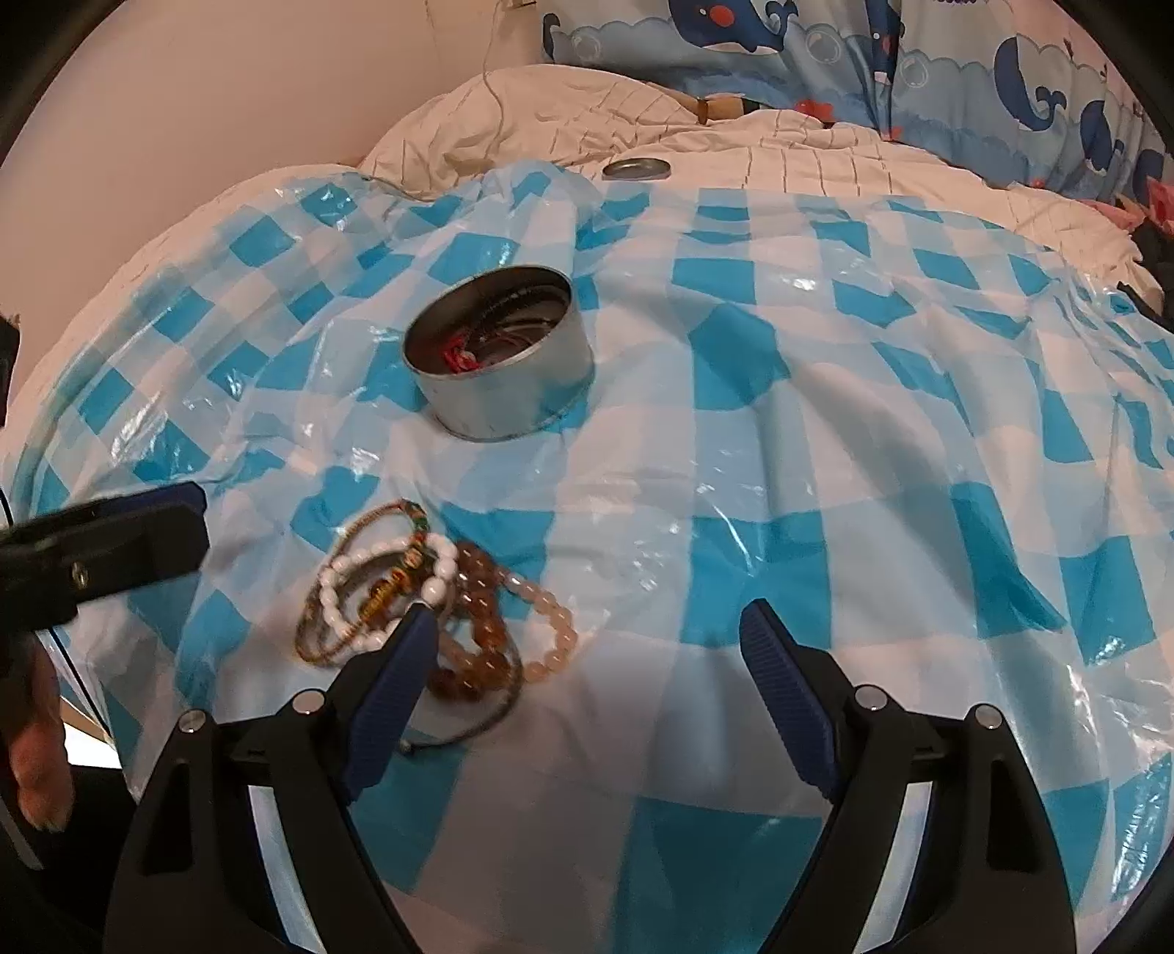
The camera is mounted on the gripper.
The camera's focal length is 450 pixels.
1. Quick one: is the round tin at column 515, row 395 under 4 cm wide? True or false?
False
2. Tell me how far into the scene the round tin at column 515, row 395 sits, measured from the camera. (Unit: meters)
It's 0.21 m away.
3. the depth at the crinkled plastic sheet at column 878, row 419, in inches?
The crinkled plastic sheet at column 878, row 419 sits about 5 in away.
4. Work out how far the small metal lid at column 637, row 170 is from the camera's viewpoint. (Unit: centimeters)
Close to 54 cm.
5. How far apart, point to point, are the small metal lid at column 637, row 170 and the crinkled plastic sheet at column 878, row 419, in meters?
~0.60 m
